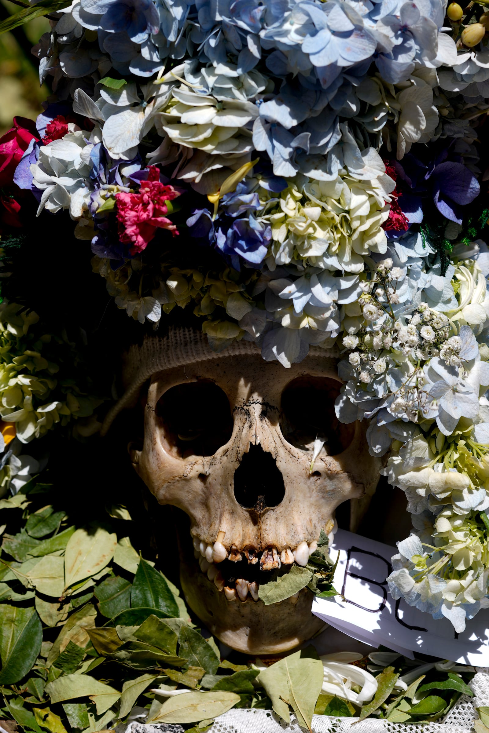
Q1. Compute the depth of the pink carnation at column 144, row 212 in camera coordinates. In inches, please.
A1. ~18.3 in

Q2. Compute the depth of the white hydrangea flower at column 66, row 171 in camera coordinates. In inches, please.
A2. ~19.8 in

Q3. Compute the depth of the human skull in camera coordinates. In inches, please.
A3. ~21.4 in

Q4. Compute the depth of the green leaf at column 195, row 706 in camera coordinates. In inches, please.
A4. ~20.6 in

